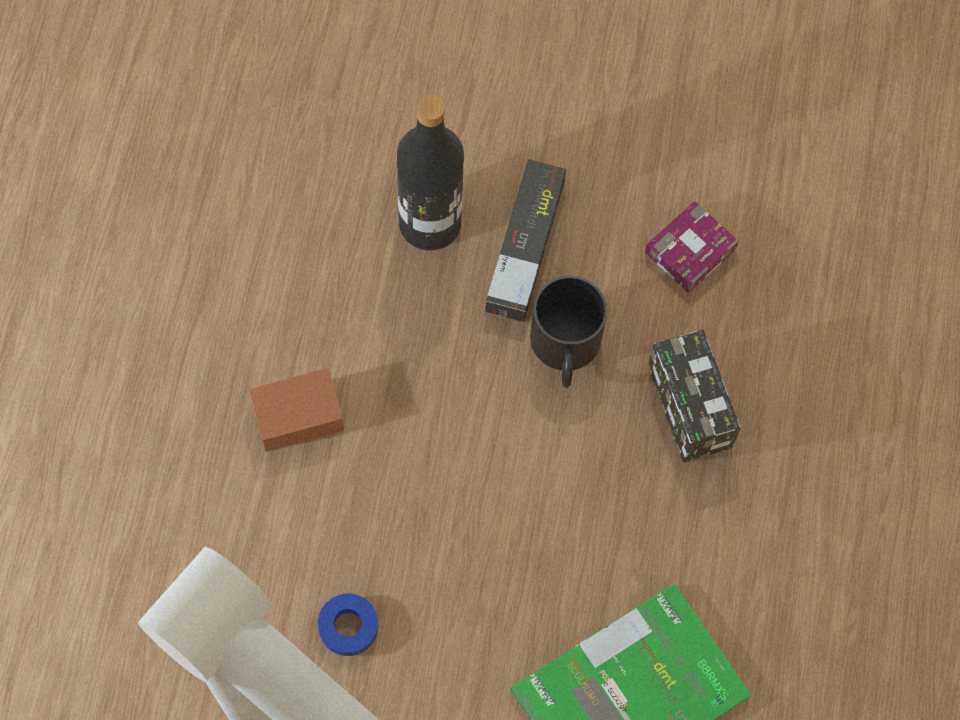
Based on this photo, what's the distance between the point at 443,85 and the box at pixel 691,246 in m?
Answer: 0.38 meters or so.
Based on this photo, what's the distance between the point at 578,671 and the point at 258,421 in m?
Answer: 0.46 meters or so.
Based on this photo, what's the distance between the bottle at pixel 430,179 and the point at 587,283 in m?
Answer: 0.23 meters or so.
Based on this photo, what's the distance between the point at 782,143 and the point at 709,694 in m?
Answer: 0.70 meters or so.
please estimate depth for the point at 443,85
(Unit: m)
Answer: I'd say 2.66 meters.
How far back from the lens is the bottle at pixel 430,179 in m?
Answer: Estimated at 2.40 meters.
How far into the scene is the box at pixel 691,246, counting from the camera in m?
Answer: The box at pixel 691,246 sits about 2.56 meters away.
Checking: how far is the point at 258,421 from my camera right now in m?
Answer: Approximately 2.45 meters.
